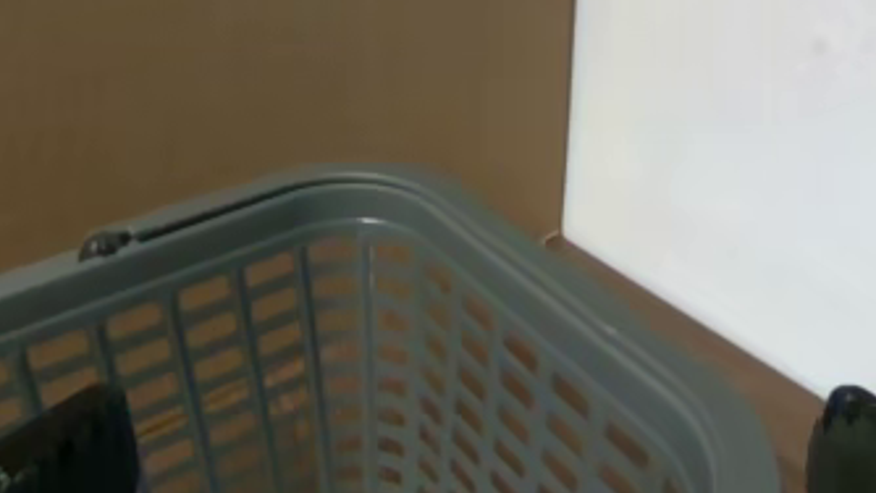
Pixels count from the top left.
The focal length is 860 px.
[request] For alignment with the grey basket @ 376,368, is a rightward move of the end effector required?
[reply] no
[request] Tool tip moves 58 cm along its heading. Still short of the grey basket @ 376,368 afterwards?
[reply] no
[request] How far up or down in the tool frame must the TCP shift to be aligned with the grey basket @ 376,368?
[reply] down 27.0 cm
